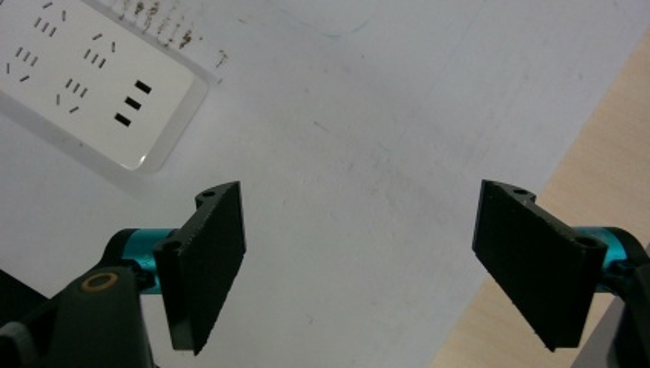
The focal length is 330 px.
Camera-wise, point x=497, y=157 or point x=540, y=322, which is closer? Point x=540, y=322.
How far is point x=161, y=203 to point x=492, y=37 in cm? Approx. 29.8 centimetres.
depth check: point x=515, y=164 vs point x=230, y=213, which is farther Point x=515, y=164.
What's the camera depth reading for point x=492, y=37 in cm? Approx. 26.6 centimetres.
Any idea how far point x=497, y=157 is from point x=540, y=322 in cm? Approx. 21.4 centimetres.
